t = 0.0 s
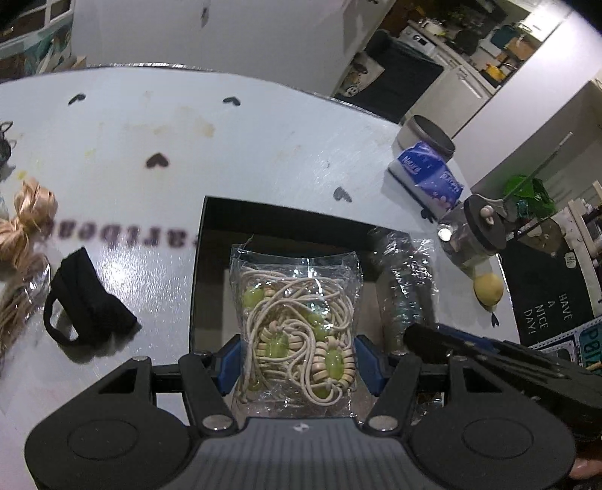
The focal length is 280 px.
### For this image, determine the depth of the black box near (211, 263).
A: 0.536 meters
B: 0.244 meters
B

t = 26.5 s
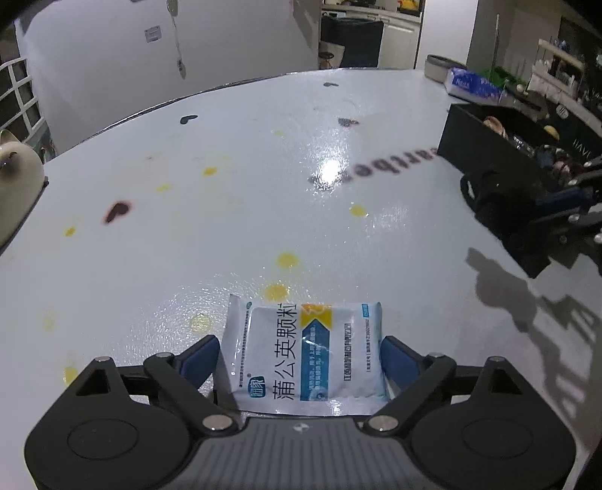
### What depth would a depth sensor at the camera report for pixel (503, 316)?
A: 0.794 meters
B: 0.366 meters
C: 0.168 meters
C

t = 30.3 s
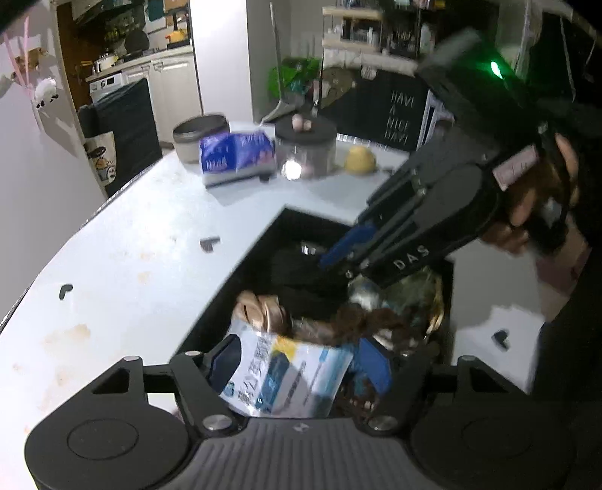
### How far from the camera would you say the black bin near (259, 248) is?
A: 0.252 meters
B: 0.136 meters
A

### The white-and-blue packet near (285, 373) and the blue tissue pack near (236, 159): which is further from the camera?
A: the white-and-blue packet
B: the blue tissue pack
B

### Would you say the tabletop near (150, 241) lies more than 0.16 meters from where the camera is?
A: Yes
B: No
A

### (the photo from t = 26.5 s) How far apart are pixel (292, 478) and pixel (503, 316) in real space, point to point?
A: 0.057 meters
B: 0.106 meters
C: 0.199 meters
C

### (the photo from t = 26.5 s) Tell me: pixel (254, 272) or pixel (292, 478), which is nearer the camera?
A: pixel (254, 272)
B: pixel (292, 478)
B

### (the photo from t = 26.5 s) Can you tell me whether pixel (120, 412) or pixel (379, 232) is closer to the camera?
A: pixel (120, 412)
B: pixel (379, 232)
A

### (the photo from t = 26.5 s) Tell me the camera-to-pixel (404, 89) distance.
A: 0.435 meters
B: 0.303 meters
A

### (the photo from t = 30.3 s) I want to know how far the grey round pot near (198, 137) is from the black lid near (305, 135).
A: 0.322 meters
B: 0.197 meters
B

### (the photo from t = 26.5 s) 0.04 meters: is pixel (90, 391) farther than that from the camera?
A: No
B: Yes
B

